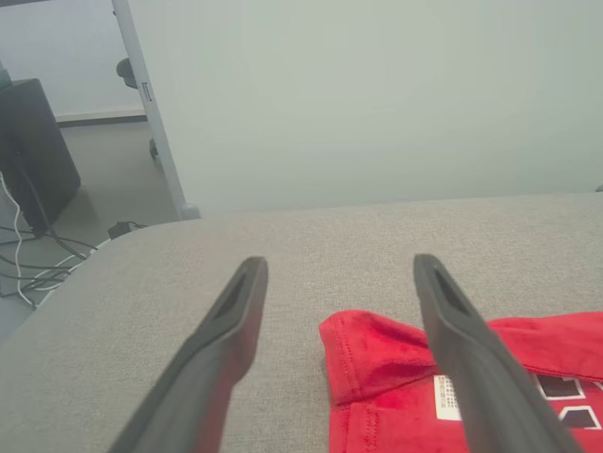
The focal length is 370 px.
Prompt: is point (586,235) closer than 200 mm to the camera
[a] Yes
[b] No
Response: [b] No

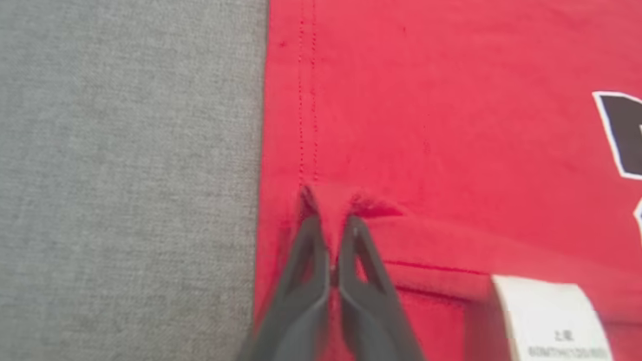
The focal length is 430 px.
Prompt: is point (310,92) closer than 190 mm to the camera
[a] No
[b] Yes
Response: [b] Yes

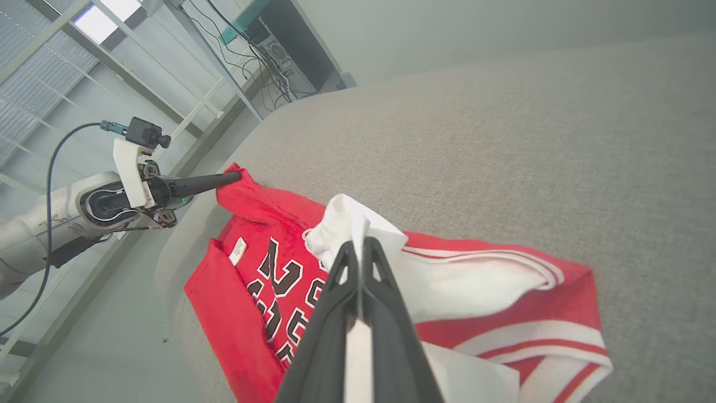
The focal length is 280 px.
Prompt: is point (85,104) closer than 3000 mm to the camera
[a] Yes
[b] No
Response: [a] Yes

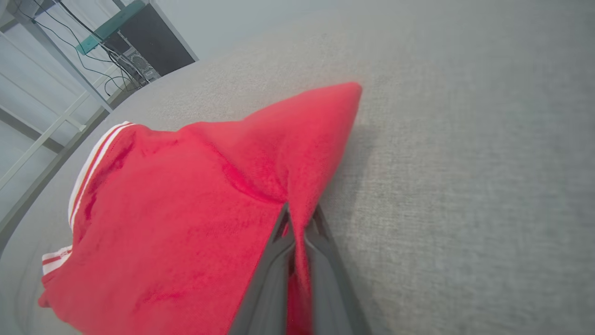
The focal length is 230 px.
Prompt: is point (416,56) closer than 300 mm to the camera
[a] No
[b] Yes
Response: [b] Yes

